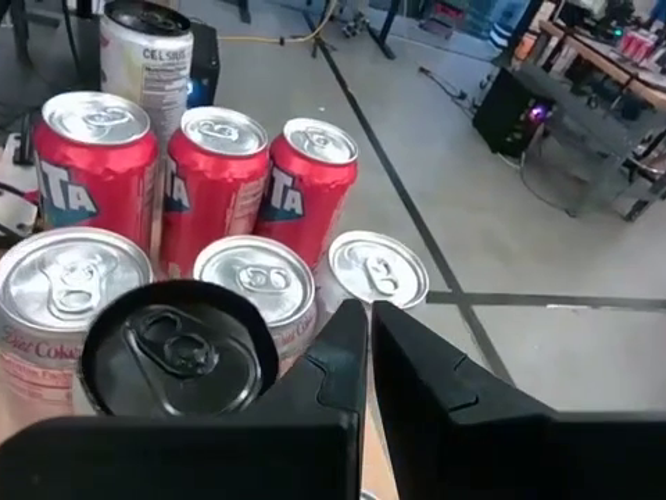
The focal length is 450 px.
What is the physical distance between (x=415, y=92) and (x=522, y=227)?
1.592 metres

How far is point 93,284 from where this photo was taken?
173mm

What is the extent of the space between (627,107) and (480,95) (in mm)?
1258

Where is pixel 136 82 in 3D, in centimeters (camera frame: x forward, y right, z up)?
(28.9, -12.7, 10.8)

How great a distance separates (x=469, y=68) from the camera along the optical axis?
440.5cm

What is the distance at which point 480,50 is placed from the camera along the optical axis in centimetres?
487.1

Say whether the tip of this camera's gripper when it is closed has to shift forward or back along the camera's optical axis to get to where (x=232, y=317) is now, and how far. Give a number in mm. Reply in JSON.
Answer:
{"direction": "forward", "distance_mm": 31}

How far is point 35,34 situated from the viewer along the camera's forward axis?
220.4cm

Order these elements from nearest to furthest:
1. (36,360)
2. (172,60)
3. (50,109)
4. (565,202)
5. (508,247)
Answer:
(36,360) < (50,109) < (172,60) < (508,247) < (565,202)

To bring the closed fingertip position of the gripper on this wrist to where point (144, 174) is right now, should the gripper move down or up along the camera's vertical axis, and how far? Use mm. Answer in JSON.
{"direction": "up", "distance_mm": 61}

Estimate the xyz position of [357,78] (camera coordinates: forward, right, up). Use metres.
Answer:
(3.418, 0.185, 1.306)

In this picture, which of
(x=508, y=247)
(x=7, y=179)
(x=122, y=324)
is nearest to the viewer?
(x=122, y=324)

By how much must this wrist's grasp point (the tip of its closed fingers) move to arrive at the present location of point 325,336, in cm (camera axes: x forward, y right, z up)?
(-2.5, -1.2, 0.1)

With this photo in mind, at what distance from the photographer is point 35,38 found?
7.161ft

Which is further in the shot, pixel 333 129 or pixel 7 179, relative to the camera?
pixel 7 179

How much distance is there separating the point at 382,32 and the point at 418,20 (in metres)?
0.935

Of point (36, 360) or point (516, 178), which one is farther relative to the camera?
point (516, 178)

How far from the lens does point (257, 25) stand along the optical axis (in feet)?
11.940

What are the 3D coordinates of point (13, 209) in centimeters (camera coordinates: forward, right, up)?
(48.8, -34.9, 4.5)

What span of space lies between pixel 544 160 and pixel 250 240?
3445 millimetres

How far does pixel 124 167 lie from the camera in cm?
24.7

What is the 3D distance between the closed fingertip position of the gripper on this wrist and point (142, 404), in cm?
6.3

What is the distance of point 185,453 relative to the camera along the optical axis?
0.114 feet

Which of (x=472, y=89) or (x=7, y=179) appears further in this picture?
(x=472, y=89)

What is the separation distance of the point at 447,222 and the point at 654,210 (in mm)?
1961

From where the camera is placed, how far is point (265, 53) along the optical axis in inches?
128.08

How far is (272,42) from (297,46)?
21.8cm
